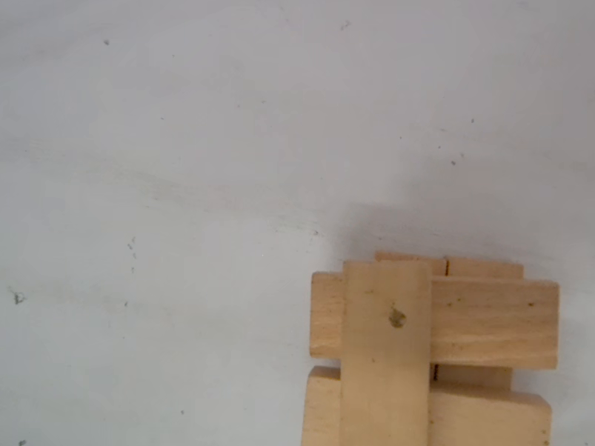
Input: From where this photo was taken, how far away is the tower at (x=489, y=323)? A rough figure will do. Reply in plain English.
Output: 14 centimetres, roughly.
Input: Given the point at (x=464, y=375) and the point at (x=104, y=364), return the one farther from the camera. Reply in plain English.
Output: The point at (x=104, y=364), by depth.
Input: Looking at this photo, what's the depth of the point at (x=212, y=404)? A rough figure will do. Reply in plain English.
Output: 19 centimetres.
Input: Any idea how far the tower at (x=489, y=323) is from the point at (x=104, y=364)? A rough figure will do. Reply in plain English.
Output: My estimate is 14 centimetres.
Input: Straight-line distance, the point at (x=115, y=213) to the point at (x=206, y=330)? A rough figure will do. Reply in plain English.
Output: Somewhere around 5 centimetres.
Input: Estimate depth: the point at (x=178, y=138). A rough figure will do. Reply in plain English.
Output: I'd estimate 20 centimetres.
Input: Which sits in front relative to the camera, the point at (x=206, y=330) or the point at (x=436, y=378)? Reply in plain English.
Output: Looks like the point at (x=436, y=378).
